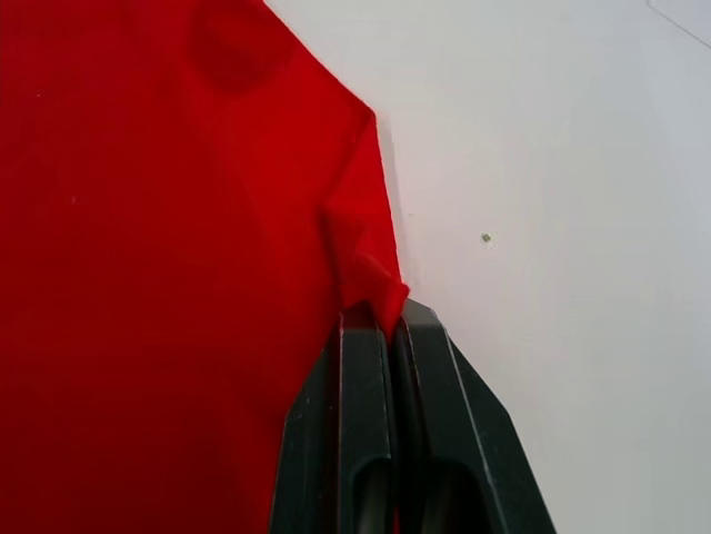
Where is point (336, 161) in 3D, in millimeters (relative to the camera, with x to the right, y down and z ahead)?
(-6, -31, 134)

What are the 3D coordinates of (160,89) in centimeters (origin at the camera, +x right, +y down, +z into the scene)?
(-6.4, -5.7, 14.2)

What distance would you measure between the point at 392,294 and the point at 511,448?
3.5 centimetres

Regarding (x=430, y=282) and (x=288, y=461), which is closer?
(x=288, y=461)

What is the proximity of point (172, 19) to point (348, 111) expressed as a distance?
0.247ft

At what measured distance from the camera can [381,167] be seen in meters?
0.14

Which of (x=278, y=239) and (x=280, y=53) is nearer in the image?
(x=278, y=239)

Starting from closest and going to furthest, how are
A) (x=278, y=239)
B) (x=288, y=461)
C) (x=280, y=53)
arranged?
1. (x=288, y=461)
2. (x=278, y=239)
3. (x=280, y=53)

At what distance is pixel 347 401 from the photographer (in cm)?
6.1

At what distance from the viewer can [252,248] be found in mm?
116

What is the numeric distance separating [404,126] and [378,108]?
1.2 cm

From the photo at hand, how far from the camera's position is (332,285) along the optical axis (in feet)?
0.37

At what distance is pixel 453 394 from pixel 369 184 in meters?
0.08

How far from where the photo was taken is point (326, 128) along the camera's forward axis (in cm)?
14.0

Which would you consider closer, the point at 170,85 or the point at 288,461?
the point at 288,461

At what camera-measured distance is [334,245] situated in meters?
0.12

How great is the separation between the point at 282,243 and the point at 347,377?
0.199 feet

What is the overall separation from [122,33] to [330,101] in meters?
0.08

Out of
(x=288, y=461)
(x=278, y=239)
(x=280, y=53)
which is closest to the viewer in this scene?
(x=288, y=461)

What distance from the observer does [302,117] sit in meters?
0.14

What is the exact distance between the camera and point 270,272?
4.47 inches

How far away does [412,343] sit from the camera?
0.07 metres

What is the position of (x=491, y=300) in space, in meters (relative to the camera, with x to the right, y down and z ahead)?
(0.040, 0.011, 0.129)
